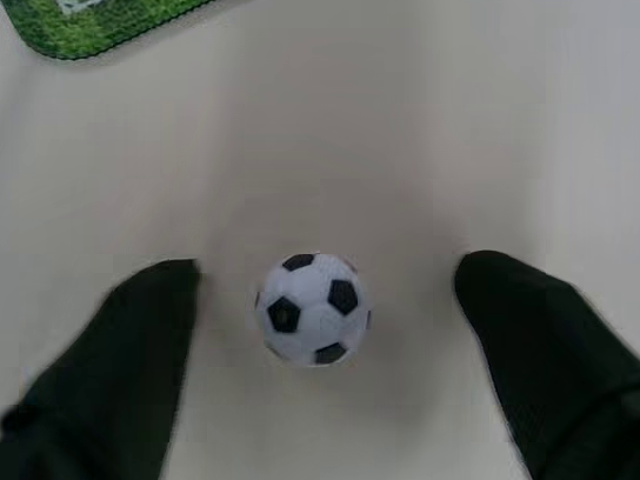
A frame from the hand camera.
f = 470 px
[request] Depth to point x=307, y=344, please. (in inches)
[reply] 3 inches
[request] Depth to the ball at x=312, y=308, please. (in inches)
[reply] 3 inches
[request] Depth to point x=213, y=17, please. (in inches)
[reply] 4 inches
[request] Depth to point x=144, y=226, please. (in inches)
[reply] 4 inches
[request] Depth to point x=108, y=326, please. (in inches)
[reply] 3 inches
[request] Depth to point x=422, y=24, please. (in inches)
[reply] 5 inches
